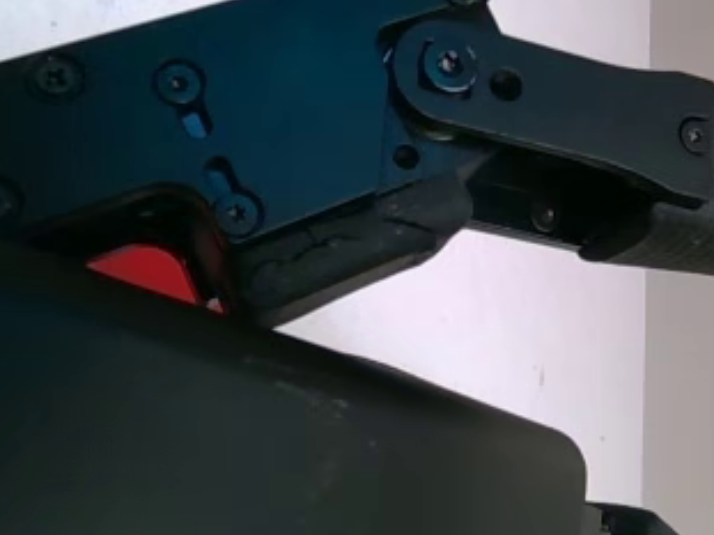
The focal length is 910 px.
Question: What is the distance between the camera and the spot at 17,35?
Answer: The camera is separated from the spot at 17,35 by 22.5 centimeters.

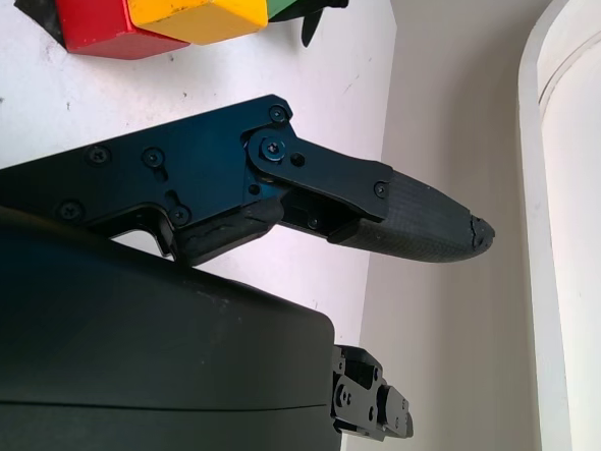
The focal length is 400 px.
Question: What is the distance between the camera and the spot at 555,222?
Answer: The camera is separated from the spot at 555,222 by 78.7 centimeters.

